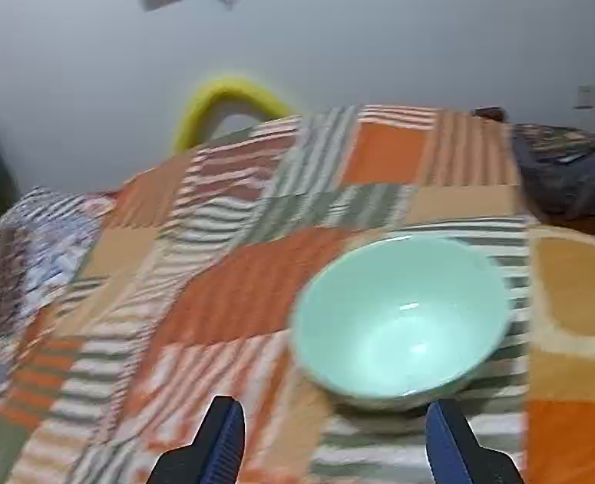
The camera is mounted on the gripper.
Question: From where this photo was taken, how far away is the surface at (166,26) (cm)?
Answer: 138

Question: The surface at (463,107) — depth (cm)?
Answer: 153

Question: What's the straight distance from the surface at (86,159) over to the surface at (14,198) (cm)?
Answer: 36

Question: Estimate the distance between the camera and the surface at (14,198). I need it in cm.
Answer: 165

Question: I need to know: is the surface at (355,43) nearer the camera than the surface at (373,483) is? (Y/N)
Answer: N.

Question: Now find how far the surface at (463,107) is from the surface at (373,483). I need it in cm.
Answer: 151

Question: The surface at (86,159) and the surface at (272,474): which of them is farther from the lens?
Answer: surface at (86,159)

